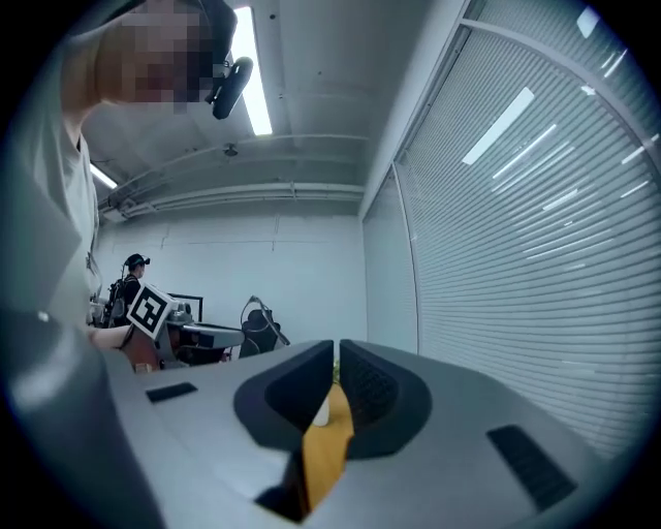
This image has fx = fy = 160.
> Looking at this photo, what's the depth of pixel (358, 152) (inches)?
Around 88.7 inches.
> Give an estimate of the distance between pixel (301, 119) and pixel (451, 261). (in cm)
Around 261.2 centimetres.
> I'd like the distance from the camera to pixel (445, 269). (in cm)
Around 67.6 centimetres.
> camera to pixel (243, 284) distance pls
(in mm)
Around 2156 millimetres.
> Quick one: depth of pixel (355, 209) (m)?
Around 2.616 metres.
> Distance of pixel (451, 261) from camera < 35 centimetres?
No.
